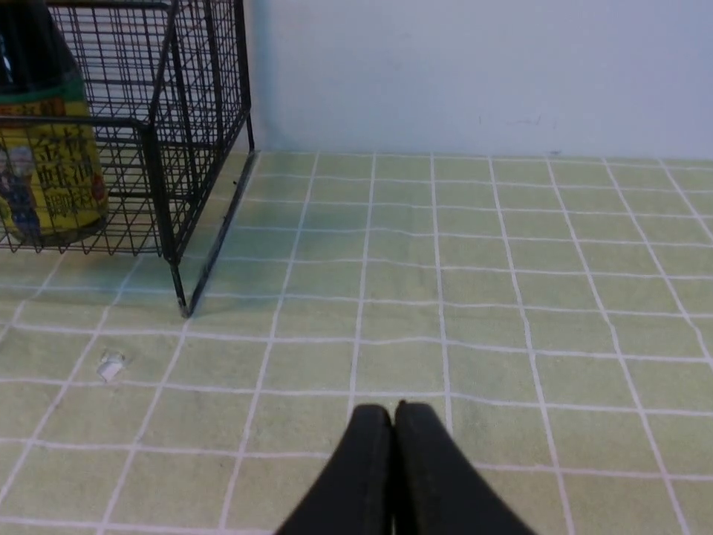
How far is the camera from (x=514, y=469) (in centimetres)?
30.6

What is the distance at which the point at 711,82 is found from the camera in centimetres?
53.5

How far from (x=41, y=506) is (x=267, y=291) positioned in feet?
0.570

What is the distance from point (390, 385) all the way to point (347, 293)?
0.276 ft

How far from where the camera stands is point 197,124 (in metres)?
0.453

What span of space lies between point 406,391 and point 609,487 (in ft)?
0.343

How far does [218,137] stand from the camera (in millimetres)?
476

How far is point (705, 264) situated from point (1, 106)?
42.6 centimetres

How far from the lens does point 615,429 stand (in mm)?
326

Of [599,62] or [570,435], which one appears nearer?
[570,435]

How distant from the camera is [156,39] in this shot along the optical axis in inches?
21.23

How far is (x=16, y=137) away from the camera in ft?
1.109

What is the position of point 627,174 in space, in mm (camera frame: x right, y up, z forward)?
(224, 76, 555)

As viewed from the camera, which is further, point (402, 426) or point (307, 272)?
point (307, 272)

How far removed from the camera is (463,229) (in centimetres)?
48.2

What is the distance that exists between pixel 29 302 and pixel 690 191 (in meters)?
0.484

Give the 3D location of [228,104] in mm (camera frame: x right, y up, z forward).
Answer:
(-95, 122, 508)

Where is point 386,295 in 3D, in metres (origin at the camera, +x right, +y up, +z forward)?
(0.019, -0.017, 0.415)

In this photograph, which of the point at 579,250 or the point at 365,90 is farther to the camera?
the point at 365,90

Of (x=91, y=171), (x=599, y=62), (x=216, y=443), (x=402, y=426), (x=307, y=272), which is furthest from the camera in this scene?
(x=599, y=62)

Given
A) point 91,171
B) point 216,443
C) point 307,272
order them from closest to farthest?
point 216,443, point 91,171, point 307,272

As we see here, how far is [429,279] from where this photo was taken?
0.430 m

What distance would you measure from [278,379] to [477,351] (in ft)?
0.362
